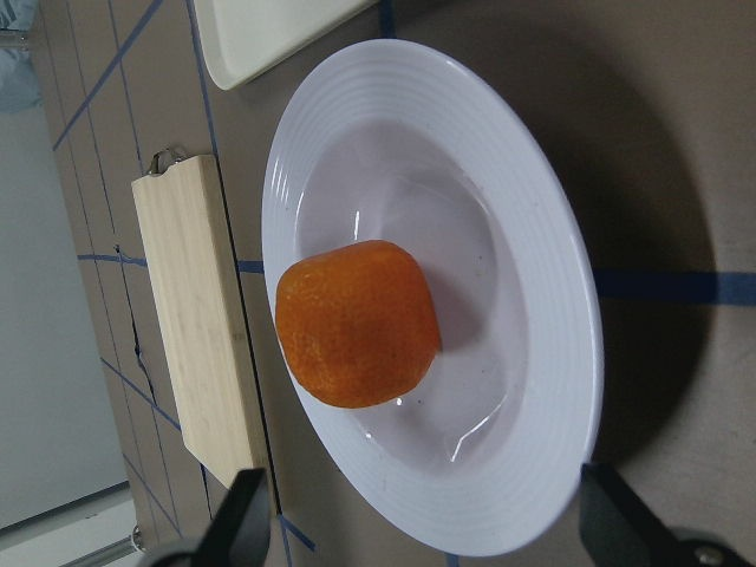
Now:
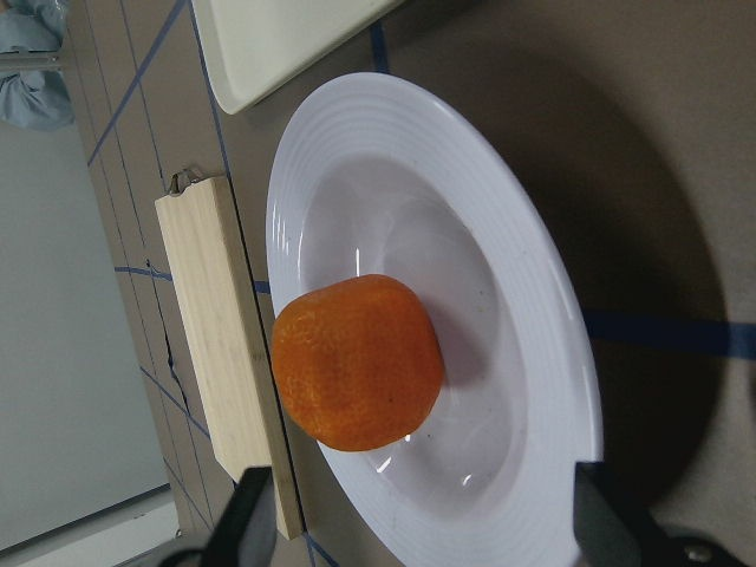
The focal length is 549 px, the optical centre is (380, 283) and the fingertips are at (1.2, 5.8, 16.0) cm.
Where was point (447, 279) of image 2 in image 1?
[446, 245]
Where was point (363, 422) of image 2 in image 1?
[365, 377]
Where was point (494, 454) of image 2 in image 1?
[487, 412]
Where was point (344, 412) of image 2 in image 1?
[348, 367]
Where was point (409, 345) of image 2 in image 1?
[411, 304]
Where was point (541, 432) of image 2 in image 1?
[542, 377]
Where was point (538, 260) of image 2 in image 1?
[549, 211]
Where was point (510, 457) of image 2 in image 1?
[504, 412]
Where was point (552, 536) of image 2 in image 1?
[549, 478]
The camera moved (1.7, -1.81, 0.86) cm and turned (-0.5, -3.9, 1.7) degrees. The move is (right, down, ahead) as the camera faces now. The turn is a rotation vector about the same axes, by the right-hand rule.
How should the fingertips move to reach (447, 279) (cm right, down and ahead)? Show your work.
Same point in image 1: (446, 245)
Lens distortion: small
With the camera's turn undone = (446, 245) rotated by (0.5, 3.9, -1.7) degrees = (483, 237)
Shift in y = 237 - 279 = -42 px
Pixels from centre = 237 - 283 = -46 px
Depth = (focal length · move down - pixels from centre · move ahead) / shift = (549 · (-1.81) - (-46) · 0.86) / (-42) = (-993.69 - (-39.56)) / (-42) = -954.13 / (-42) = 22.7 cm
Right of the camera = (x - centre x) · depth / focal length = (447 - 380) · 22.7 / 549 = 2.8 cm
Down from the camera = (y - centre y) · depth / focal length = (279 - 283) · 22.7 / 549 = -0.2 cm
From the fingertips = (right, down, depth) - fingertips = (2.8, -0.2, 22.7) - (1.2, 5.8, 16.0) = (1.6, -6.0, 6.7) cm
Would the fingertips close on that exact spot? no
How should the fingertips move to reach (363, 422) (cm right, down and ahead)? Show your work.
Same point in image 1: (365, 377)
Lens distortion: small
With the camera's turn undone = (365, 377) rotated by (0.5, 3.9, -1.7) degrees = (405, 372)
Shift in y = 372 - 422 = -50 px
Pixels from centre = 372 - 283 = 89 px
Depth = (focal length · move down - pixels from centre · move ahead) / shift = (549 · (-1.81) - 89 · 0.86) / (-50) = (-993.69 - 76.54) / (-50) = -1070.23 / (-50) = 21.4 cm
Right of the camera = (x - centre x) · depth / focal length = (363 - 380) · 21.4 / 549 = -0.7 cm
Down from the camera = (y - centre y) · depth / focal length = (422 - 283) · 21.4 / 549 = 5.4 cm
From the fingertips = (right, down, depth) - fingertips = (-0.7, 5.4, 21.4) - (1.2, 5.8, 16.0) = (-1.9, -0.4, 5.4) cm
Would the fingertips close on that exact spot? no
